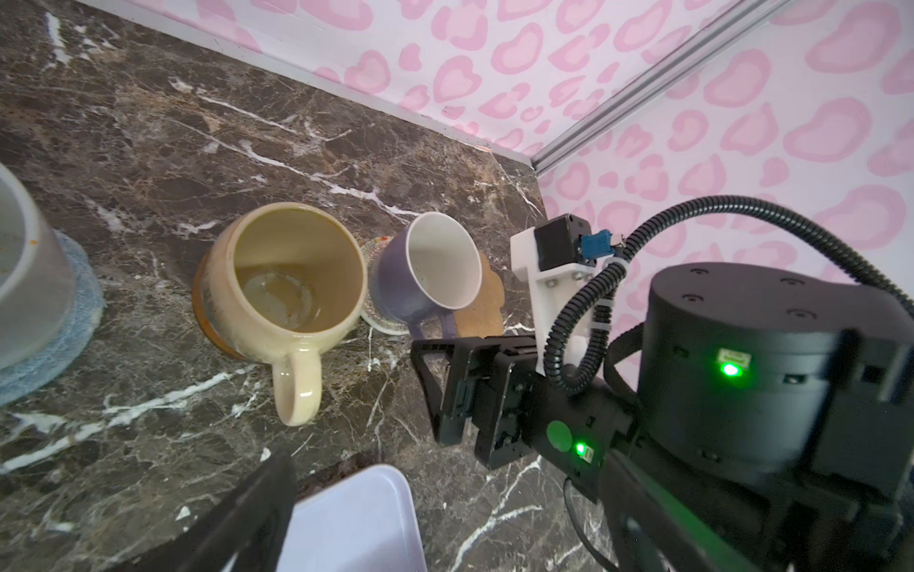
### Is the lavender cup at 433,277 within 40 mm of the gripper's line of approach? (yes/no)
No

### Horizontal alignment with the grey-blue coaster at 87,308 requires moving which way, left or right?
left

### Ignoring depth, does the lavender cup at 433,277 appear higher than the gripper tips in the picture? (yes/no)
Yes

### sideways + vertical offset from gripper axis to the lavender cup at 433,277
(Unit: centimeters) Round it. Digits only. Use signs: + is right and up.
(-1, -6)

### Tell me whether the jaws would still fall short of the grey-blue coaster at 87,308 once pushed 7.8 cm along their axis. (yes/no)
Yes

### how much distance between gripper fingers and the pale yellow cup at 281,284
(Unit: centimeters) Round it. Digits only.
24

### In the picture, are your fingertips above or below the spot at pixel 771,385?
Below

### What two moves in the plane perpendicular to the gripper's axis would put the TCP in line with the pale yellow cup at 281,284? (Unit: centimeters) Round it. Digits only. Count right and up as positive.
(-14, -4)

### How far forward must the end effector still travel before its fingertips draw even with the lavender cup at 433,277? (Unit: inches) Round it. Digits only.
10

